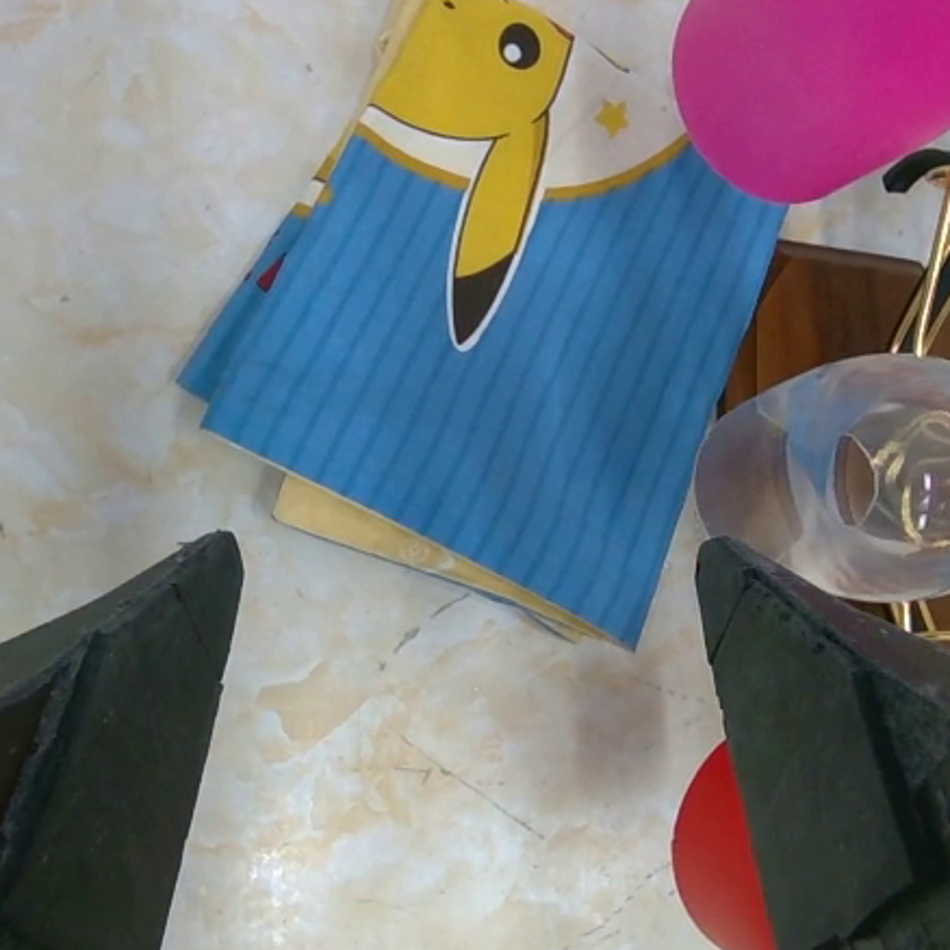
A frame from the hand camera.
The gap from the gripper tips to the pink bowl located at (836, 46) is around 178 mm.
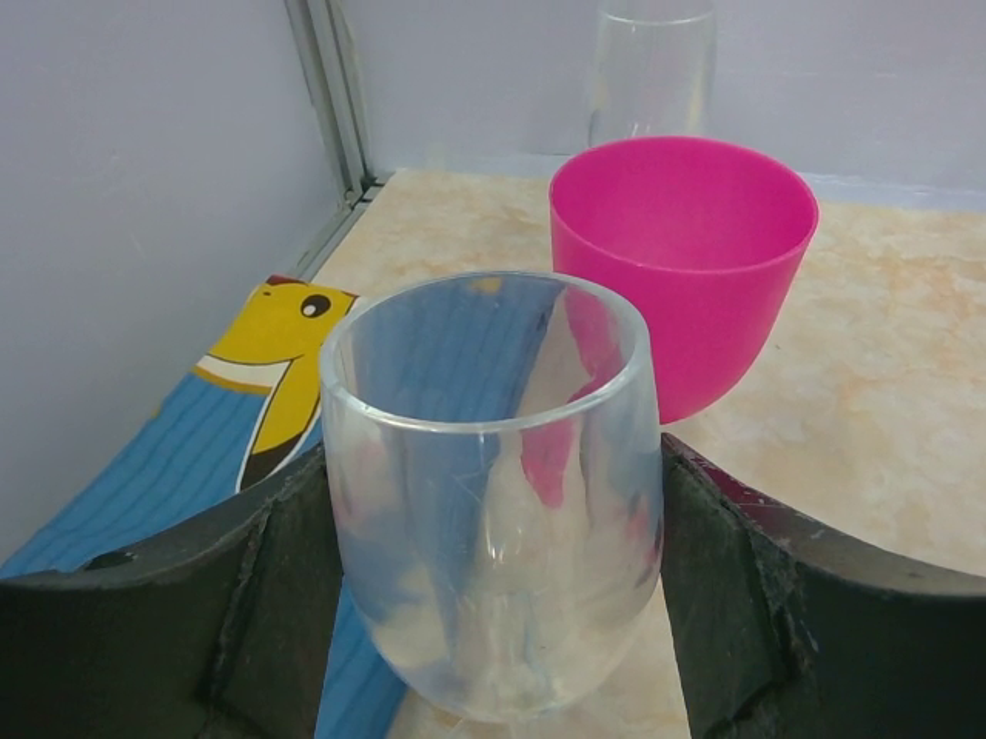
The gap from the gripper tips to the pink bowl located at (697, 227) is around 129 mm.
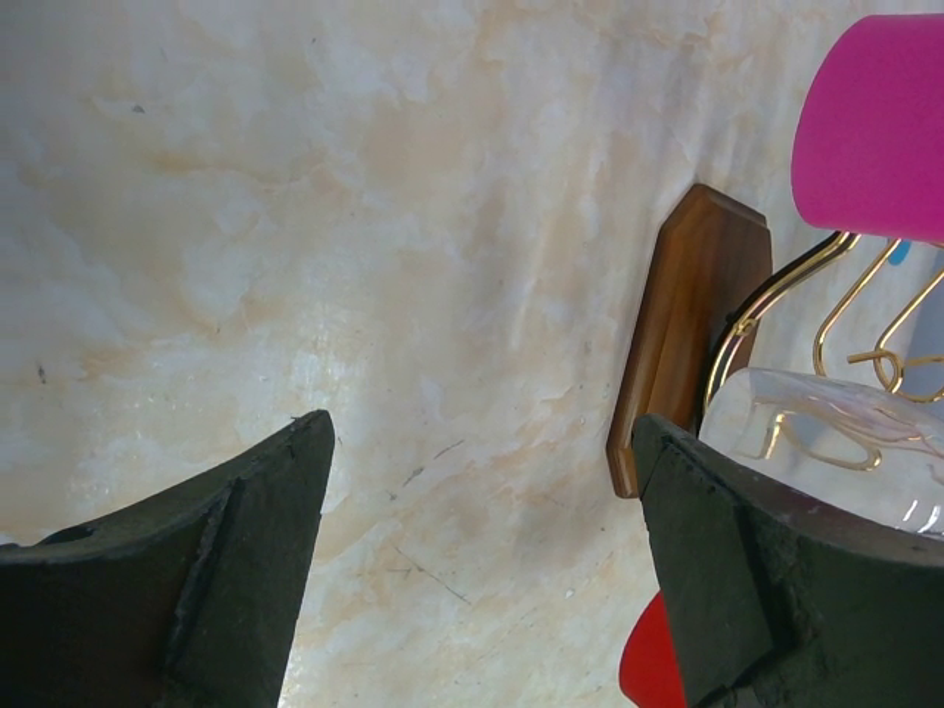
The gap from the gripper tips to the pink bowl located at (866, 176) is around 180 mm.
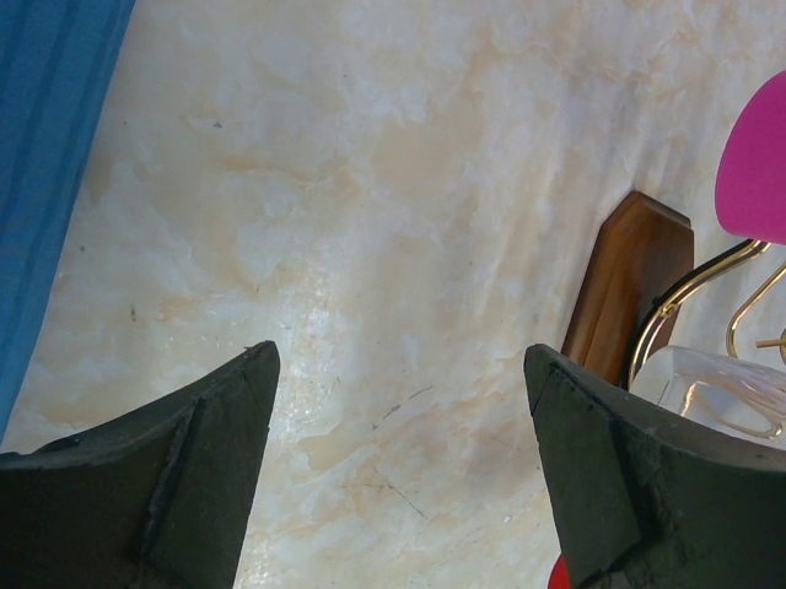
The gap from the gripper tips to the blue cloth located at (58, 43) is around 155 mm.
